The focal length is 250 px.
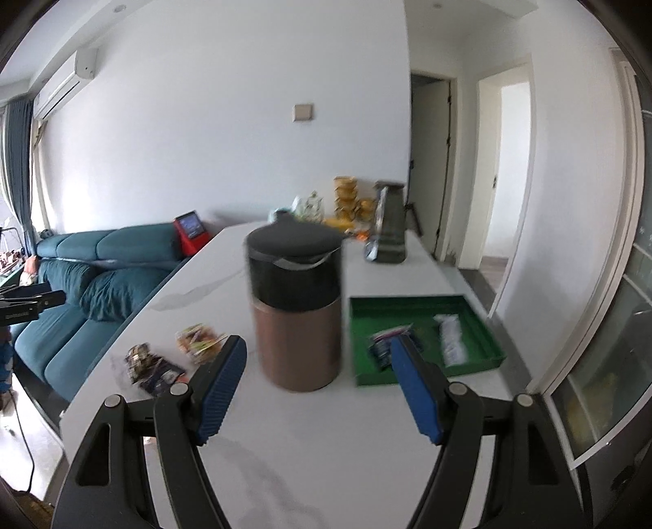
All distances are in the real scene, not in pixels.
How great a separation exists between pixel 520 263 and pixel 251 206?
5.616 feet

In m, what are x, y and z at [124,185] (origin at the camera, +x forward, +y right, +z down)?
(1.162, -1.229, -0.551)

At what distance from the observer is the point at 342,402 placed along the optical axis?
35.3cm

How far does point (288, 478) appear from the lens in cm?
24.1

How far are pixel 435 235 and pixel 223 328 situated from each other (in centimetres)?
263.3

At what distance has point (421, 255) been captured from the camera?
817 mm

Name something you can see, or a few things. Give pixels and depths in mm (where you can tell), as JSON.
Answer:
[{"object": "long white packet", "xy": [450, 338], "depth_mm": 435}, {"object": "copper kettle", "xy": [298, 309], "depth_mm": 297}, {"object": "blue packet", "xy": [383, 346], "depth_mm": 417}, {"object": "glass jug", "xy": [391, 228]}, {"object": "green tray", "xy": [481, 358]}]

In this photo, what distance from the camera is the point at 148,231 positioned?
1.095m

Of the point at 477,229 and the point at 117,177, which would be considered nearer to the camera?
the point at 117,177

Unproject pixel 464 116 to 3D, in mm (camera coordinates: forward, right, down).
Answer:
(1716, 1370, -1472)

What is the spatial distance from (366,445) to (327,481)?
76mm

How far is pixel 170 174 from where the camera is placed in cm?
112.1

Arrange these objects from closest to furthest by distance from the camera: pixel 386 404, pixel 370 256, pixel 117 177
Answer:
1. pixel 386 404
2. pixel 370 256
3. pixel 117 177

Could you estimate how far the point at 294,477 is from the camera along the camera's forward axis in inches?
9.57

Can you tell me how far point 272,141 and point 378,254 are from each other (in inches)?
28.44

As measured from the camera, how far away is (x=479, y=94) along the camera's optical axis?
4.866 ft

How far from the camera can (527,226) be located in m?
1.175

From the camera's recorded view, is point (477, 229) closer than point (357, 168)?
No
